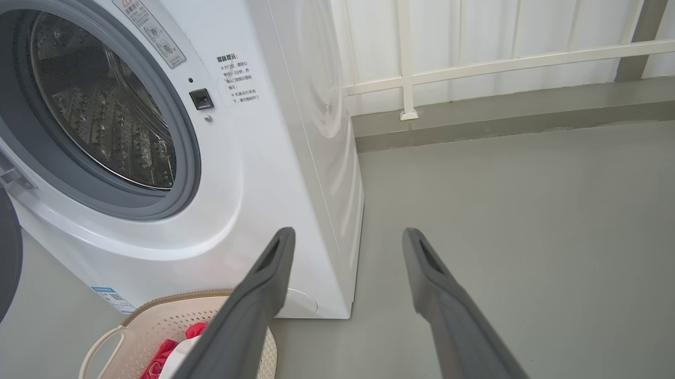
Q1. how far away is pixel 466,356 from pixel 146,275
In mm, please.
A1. Roughly 642 mm.

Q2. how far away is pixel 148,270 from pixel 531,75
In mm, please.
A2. Roughly 1548 mm.

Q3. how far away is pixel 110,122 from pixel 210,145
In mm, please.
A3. Roughly 417 mm.

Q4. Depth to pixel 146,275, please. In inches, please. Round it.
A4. Estimated at 21 in.

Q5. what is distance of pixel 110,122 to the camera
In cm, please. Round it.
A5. Estimated at 60 cm.

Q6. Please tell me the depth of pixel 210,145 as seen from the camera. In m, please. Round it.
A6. 0.36 m, roughly.

